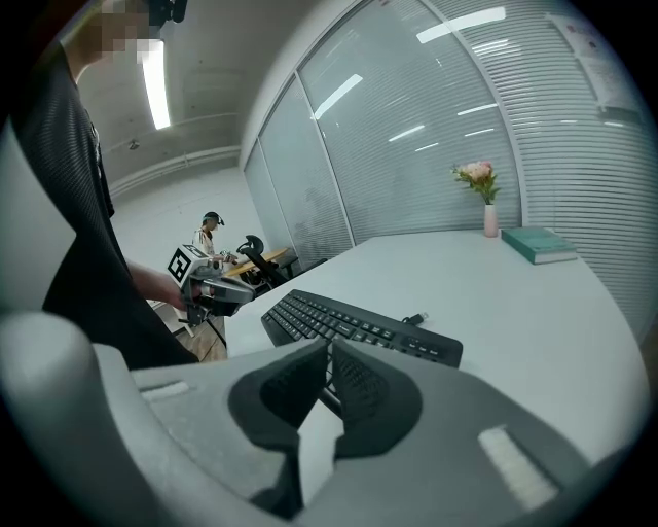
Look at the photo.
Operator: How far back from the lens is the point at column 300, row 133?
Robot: Approximately 123 centimeters.
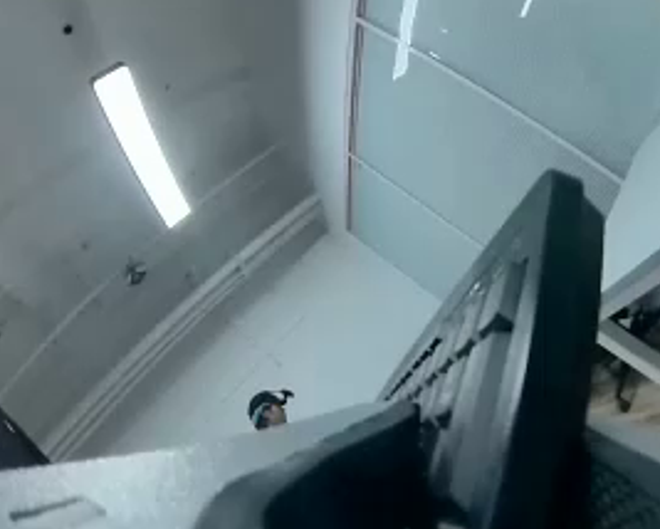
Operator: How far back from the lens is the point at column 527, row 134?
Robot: Approximately 169 centimeters.
